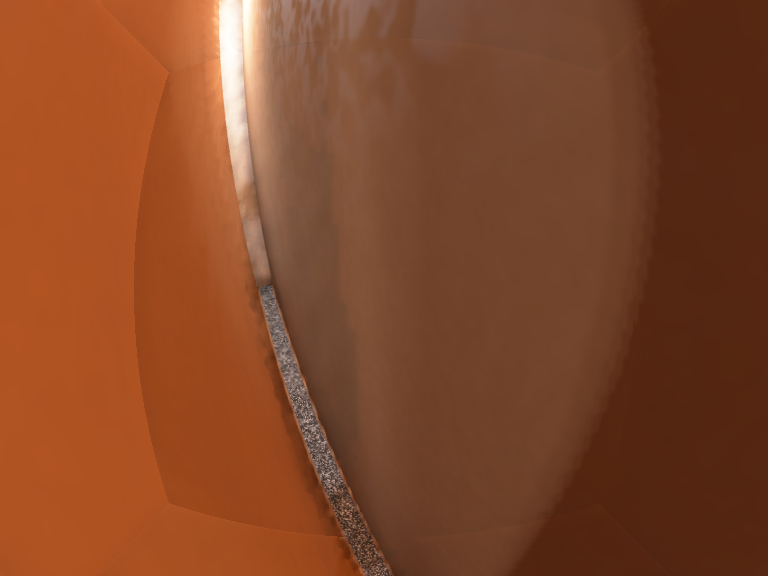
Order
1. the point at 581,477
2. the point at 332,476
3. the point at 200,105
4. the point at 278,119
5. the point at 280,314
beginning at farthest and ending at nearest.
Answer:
1. the point at 280,314
2. the point at 332,476
3. the point at 278,119
4. the point at 200,105
5. the point at 581,477

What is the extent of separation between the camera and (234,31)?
3.105ft

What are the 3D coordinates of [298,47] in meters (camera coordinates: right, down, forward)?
(-0.084, -0.236, 0.243)

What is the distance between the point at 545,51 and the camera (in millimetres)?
56

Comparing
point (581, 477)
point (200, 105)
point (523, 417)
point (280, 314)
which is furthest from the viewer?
point (280, 314)

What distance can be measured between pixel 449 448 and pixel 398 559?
62.8 cm

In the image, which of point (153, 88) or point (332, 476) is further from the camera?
point (332, 476)

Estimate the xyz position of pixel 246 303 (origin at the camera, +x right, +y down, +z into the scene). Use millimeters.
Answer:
(-206, 23, 447)

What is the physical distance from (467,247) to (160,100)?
0.135 metres

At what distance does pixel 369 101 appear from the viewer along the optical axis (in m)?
0.148

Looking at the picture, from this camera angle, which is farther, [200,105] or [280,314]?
[280,314]

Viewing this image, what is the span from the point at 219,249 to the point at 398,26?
0.220 meters

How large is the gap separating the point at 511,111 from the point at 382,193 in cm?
9.6

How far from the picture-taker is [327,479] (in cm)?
103.5

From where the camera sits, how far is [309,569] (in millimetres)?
118

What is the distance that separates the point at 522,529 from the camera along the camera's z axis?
0.111 m

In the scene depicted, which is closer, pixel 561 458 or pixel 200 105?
pixel 561 458

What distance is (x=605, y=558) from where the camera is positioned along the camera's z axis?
6.4 centimetres

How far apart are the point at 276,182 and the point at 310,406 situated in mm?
1006

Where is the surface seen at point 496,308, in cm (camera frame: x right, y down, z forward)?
(3.9, 0.7, 10.5)

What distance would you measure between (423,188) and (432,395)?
110mm

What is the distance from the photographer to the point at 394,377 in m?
0.220

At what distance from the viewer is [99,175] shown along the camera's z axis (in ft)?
0.136
